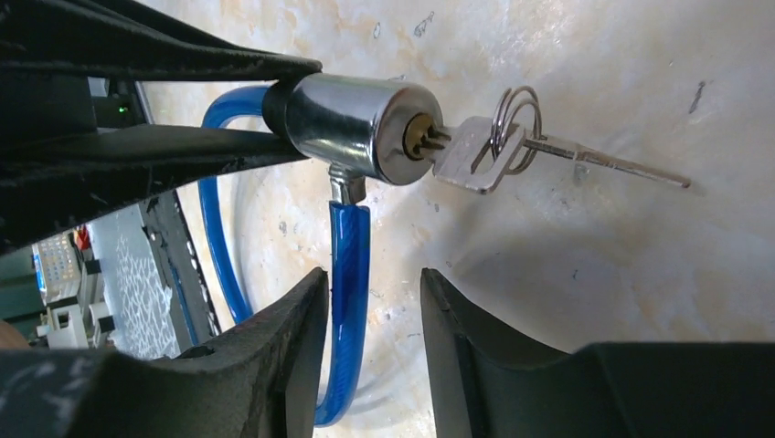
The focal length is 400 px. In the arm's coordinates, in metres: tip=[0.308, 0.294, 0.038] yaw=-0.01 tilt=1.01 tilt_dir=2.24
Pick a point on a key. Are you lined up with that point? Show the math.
Key: pixel (466, 153)
Going straight down, the gripper lands at: (416, 265)
Gap right in the picture: about 0.056 m
Gap up in the picture: about 0.045 m
Picture right, in the arm's axes = (cos(yaw), sin(yaw)) = (cos(-0.01), sin(-0.01)) = (1.000, -0.010)
Picture up, in the arm's axes = (-sin(yaw), cos(yaw)) = (0.010, 1.000)
Move = gap right * picture right + gap up * picture up = 0.056 * (1.000, -0.010) + 0.045 * (0.010, 1.000) = (0.056, 0.044) m
New position = tip + move = (0.308, 0.294) + (0.056, 0.044) = (0.364, 0.338) m
Distance to move = sqrt(0.056^2 + 0.044^2) = 0.071 m
Lined up (within 0.02 m)? 0.071 >= 0.02, so no
